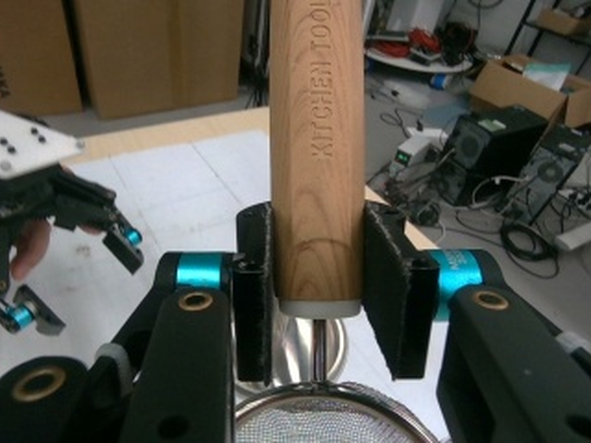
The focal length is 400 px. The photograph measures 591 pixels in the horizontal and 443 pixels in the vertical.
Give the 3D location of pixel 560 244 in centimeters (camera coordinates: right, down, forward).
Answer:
(104.2, 9.1, 162.9)

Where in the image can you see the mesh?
[318,418]

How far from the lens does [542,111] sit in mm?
2367

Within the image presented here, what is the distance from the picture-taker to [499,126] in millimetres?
1638

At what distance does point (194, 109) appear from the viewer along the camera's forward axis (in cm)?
205.3

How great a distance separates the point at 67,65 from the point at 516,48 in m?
3.04

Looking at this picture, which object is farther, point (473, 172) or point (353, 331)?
point (473, 172)

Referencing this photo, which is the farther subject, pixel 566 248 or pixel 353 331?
pixel 566 248

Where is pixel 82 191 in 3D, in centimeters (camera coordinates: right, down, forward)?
(-17.2, -2.5, 31.4)

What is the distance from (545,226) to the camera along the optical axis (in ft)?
5.93

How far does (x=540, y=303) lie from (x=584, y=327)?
0.483 ft

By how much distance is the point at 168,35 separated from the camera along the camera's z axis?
1.75 metres

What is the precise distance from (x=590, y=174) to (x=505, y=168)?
811 mm

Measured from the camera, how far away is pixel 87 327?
376 mm

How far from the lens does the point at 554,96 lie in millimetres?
2297

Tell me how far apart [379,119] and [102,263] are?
2200mm

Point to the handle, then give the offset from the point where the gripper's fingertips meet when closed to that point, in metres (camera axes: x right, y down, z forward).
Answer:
(318,139), offset (0.002, -0.025, -0.024)

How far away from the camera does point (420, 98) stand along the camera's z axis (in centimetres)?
273.7

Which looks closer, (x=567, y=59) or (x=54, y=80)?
(x=54, y=80)
